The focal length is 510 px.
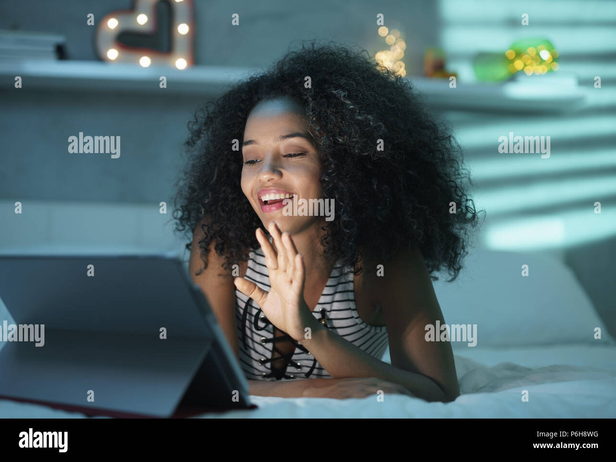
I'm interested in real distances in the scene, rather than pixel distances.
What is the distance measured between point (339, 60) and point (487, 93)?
1133mm

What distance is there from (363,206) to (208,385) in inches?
23.3

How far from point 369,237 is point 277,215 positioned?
0.22 m

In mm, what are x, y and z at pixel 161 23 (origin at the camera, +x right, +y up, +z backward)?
(-628, 885, -2176)

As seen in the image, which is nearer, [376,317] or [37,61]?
[376,317]

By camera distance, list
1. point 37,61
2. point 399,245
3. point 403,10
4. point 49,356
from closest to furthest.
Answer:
point 49,356 → point 399,245 → point 37,61 → point 403,10

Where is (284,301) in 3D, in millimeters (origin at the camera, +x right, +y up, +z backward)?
(-39, -116, -834)

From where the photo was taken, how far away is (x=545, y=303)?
1.90 meters

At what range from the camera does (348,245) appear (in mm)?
1111

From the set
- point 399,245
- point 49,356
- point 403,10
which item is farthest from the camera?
point 403,10

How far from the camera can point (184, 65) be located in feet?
6.95

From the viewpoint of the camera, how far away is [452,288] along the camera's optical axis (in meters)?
1.89

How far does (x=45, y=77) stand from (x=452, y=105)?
1.72 metres

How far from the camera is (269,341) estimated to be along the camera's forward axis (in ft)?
3.65

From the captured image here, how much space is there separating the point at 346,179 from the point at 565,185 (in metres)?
1.74

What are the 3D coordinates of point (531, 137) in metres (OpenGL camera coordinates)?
(1.05, 0.44, -2.40)

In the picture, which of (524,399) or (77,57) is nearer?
(524,399)

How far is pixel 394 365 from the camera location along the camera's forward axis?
3.38 feet

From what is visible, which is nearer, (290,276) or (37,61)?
(290,276)

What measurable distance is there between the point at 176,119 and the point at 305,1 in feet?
2.61

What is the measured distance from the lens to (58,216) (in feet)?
6.95

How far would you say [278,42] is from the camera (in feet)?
7.52

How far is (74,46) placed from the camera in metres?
2.18
